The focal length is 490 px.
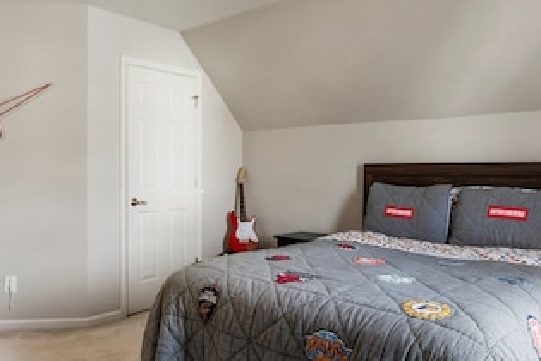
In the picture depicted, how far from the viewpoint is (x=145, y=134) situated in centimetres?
404

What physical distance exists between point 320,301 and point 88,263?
2368 mm

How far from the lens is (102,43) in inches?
146

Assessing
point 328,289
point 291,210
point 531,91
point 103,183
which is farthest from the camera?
point 291,210

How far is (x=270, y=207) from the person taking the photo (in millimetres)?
4749

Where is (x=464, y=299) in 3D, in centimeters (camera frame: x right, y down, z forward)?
(73, 45, 180)

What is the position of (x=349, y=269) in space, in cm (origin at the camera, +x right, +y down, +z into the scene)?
(39, 43, 236)

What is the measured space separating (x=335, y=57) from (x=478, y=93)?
3.48ft

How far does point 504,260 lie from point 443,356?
1384 millimetres

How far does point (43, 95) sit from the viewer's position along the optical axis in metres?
3.60

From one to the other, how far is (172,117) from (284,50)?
115 centimetres

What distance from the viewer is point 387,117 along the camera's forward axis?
3.90 meters

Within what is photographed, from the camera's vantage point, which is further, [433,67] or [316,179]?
[316,179]

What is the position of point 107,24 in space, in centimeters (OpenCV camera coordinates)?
(-124, -119, 373)

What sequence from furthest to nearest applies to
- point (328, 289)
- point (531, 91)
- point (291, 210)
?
point (291, 210) → point (531, 91) → point (328, 289)

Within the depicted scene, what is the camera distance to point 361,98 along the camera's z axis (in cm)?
387

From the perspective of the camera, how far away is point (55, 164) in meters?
3.64

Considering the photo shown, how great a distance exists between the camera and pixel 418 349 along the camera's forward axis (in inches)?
60.4

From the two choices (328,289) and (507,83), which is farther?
(507,83)

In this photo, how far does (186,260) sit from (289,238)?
3.18ft

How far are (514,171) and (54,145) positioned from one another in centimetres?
326

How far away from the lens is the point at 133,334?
3504 mm
